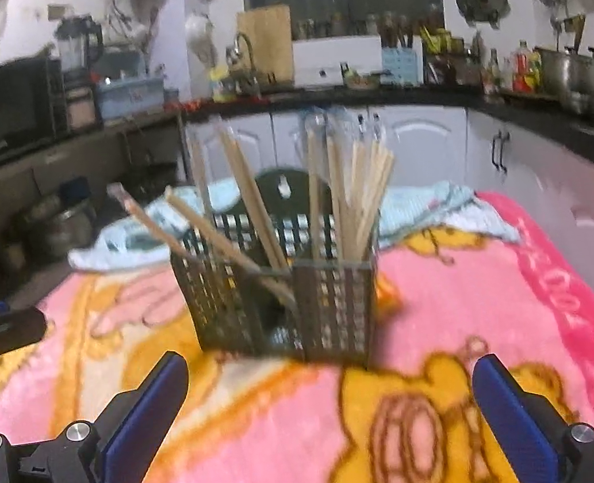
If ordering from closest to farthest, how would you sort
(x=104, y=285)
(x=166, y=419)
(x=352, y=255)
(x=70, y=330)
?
1. (x=166, y=419)
2. (x=352, y=255)
3. (x=70, y=330)
4. (x=104, y=285)

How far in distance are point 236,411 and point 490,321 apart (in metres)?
0.264

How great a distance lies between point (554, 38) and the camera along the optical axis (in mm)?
1172

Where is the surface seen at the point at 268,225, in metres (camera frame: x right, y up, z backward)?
(-0.027, 0.015, -0.333)

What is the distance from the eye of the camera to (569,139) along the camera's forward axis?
0.477 metres

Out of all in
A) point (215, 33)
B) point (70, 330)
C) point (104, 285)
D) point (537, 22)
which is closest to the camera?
point (70, 330)

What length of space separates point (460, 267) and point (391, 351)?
179 mm

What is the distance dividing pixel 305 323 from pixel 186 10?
1948mm

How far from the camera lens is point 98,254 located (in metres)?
0.562

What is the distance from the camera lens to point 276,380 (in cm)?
29.4

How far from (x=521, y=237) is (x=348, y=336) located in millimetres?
368

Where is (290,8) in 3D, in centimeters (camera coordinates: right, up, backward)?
(-7.6, 141.8, -181.4)

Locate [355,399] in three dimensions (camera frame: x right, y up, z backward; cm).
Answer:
(4.6, -12.8, -26.5)

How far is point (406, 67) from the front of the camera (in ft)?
5.477

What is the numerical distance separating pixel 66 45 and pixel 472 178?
1.598 m

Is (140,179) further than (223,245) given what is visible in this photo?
Yes

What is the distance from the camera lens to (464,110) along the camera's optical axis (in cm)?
124.6

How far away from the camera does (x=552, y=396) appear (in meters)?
0.216

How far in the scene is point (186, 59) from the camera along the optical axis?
5.438 ft

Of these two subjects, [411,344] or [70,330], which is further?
[70,330]

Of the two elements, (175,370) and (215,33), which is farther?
(215,33)

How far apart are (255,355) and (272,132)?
1292 millimetres

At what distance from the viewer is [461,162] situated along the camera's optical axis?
133.2 cm
